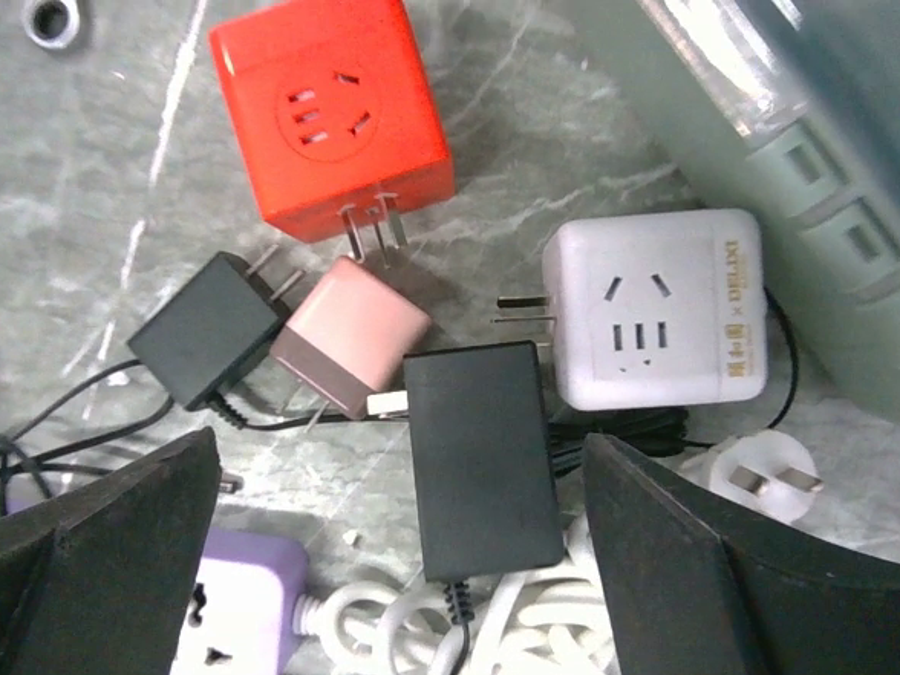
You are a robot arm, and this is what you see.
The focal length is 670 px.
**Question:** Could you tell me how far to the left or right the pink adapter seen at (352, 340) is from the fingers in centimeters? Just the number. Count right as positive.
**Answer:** -2.0

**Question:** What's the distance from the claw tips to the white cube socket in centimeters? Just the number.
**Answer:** 8.9

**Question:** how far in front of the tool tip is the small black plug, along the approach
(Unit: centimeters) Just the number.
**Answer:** 7.7

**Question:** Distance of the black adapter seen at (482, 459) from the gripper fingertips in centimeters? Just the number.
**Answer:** 6.3

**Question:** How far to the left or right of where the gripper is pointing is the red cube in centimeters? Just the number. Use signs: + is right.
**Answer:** -2.4

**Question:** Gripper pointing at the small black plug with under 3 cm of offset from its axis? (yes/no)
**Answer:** no

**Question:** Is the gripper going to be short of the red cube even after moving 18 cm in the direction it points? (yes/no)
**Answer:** no

